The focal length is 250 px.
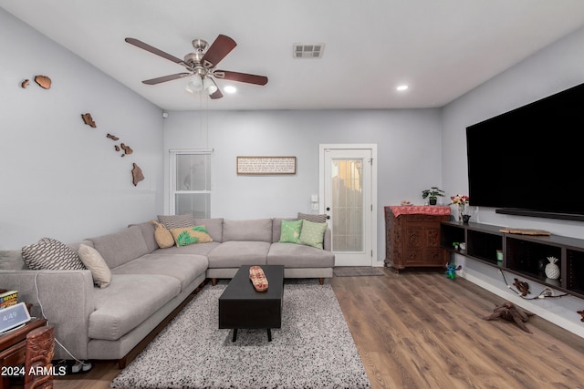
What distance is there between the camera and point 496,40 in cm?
237

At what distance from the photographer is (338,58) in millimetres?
2682

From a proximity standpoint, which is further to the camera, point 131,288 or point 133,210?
point 133,210

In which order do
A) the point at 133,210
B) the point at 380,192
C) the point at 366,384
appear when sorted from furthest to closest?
the point at 380,192, the point at 133,210, the point at 366,384

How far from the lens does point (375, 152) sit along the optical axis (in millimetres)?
4297

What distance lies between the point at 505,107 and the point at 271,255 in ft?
11.0

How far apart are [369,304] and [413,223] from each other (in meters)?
1.61

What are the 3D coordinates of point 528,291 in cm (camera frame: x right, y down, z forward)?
(253, 103, 268)

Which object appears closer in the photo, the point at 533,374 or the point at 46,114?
the point at 533,374

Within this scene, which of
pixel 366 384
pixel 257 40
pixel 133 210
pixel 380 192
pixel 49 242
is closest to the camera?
pixel 366 384

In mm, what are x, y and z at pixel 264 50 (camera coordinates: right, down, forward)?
(-281, -1454, 2533)

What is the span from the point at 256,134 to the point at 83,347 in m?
3.46

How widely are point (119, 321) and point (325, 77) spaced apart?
314 centimetres

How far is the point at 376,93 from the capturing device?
3617 mm

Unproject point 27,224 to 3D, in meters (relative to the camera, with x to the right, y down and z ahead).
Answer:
(-2.27, 0.26, 2.16)

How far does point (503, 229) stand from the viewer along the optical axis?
9.04ft

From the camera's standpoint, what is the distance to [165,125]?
4.40 meters

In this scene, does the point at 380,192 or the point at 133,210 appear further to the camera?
the point at 380,192

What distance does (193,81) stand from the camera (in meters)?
2.20

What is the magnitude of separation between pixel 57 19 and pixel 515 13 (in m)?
3.75

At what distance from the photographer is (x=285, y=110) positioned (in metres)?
4.36

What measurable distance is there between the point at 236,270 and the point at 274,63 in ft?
8.36

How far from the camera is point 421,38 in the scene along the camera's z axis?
233 cm
